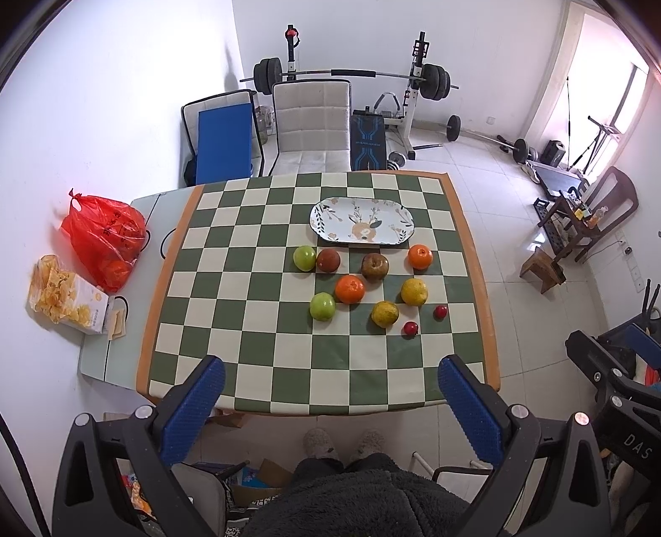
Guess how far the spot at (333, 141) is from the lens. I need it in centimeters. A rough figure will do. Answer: Around 128 centimeters.
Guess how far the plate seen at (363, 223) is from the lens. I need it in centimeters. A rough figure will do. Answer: Around 68 centimeters.
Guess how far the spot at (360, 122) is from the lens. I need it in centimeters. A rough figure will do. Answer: Around 190 centimeters.
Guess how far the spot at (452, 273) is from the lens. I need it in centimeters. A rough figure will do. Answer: Around 60 centimeters.
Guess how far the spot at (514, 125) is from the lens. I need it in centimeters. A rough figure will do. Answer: Around 200 centimeters.
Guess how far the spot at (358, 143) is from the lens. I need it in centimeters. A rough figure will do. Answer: Around 178 centimeters.
